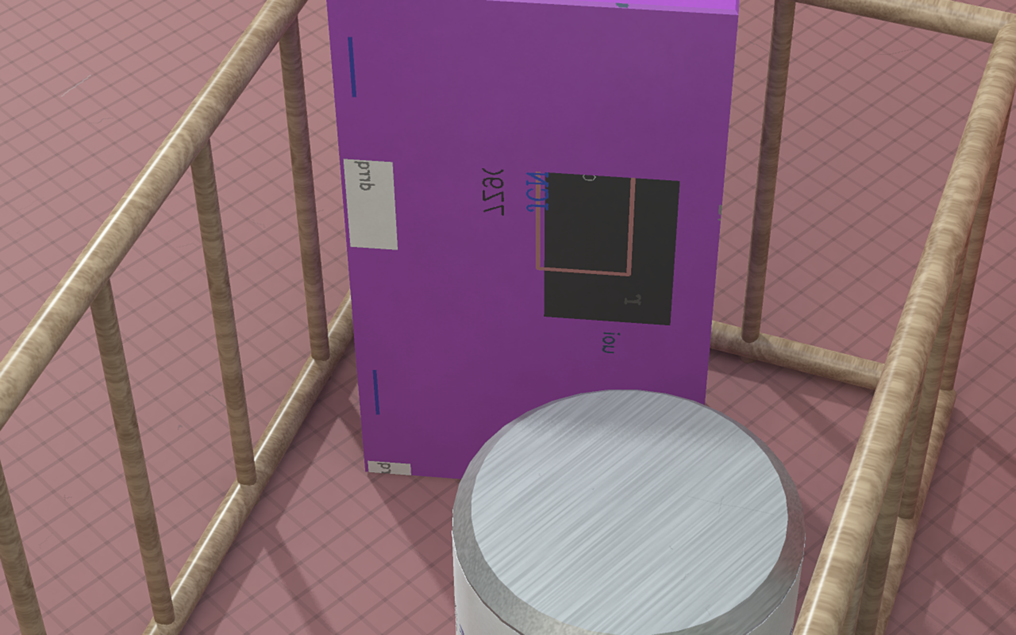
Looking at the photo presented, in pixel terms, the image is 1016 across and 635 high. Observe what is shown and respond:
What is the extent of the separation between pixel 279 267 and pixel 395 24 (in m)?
0.18

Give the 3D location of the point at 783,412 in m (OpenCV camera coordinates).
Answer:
(0.079, 0.027, 0.615)

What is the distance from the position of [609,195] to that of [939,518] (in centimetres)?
14.4

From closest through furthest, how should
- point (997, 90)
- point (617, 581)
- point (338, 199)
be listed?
point (617, 581) < point (997, 90) < point (338, 199)

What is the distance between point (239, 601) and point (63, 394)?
94mm

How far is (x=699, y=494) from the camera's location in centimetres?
45.1

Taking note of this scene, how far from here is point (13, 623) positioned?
565 mm

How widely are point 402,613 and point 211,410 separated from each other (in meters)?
0.09

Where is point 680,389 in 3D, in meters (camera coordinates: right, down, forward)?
(0.045, 0.019, 0.562)

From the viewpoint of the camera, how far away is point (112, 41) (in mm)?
738

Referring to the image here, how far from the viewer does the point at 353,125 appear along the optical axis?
20.06 inches

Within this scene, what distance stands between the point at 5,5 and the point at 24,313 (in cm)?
15.4

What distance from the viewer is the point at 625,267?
53.3 centimetres

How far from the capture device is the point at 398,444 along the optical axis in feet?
1.94

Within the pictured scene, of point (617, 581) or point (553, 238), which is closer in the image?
point (617, 581)

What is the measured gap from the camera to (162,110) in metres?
0.71

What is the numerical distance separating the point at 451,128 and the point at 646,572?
0.13 m

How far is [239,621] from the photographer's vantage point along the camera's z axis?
565 millimetres

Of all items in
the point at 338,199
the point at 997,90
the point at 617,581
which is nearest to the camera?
the point at 617,581

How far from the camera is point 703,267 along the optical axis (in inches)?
20.88

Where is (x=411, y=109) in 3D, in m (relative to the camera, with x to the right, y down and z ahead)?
(-0.023, -0.049, 0.504)

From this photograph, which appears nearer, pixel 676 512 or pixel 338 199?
pixel 676 512
